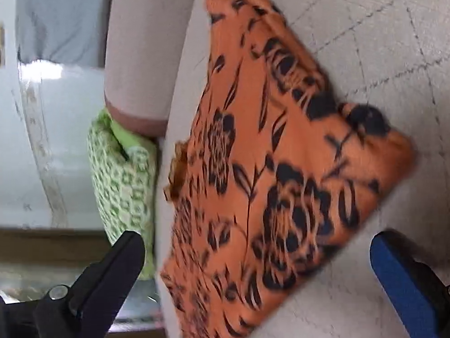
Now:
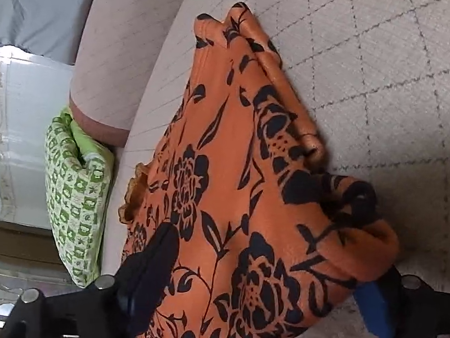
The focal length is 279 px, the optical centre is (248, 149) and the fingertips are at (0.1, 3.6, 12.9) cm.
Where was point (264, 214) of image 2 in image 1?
[290, 138]
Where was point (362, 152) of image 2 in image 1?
[357, 79]
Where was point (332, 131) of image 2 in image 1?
[331, 67]
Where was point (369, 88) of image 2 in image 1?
[355, 21]
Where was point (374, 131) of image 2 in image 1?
[364, 56]
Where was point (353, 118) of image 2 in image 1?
[346, 50]
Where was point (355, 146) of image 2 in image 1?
[351, 75]
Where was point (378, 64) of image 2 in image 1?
[359, 0]
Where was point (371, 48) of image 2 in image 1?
out of view
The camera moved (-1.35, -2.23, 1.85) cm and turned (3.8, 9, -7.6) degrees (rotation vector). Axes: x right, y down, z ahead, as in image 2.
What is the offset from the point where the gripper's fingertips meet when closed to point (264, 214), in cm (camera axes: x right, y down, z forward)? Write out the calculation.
Same point in image 1: (290, 138)
Lens distortion: small
With the camera's turn undone = (290, 138) rotated by (-3.8, -9, 7.6) degrees = (246, 159)
Disparity in y = 159 - 214 = -55 px
Pixels from centre = 159 - 149 = 10 px
Depth = (focal length · move down - pixels from centre · move ahead) / disparity = (279 · (-2.23) - 10 · 1.85) / (-55) = (-622.17 - 18.5) / (-55) = -640.67 / (-55) = 11.6 cm
Right of the camera = (x - centre x) · depth / focal length = (264 - 248) · 11.6 / 279 = 0.7 cm
Down from the camera = (y - centre y) · depth / focal length = (214 - 149) · 11.6 / 279 = 2.7 cm
From the fingertips = (right, down, depth) - fingertips = (0.7, 2.7, 11.6) - (0.1, 3.6, 12.9) = (0.6, -0.9, -1.3) cm
Between the fingers? maybe
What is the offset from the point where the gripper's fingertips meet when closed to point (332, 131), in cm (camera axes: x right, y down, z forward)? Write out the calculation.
Same point in image 1: (331, 67)
Lens distortion: too large to triangulate
Depth ≈ 13.4 cm
Right of the camera = (x - centre x) · depth / focal length = (332 - 248) · 13.4 / 279 = 4.0 cm
Down from the camera = (y - centre y) · depth / focal length = (131 - 149) · 13.4 / 279 = -0.9 cm
From the fingertips = (right, down, depth) - fingertips = (4.0, -0.9, 13.4) - (0.1, 3.6, 12.9) = (3.9, -4.5, 0.5) cm
Between the fingers? no
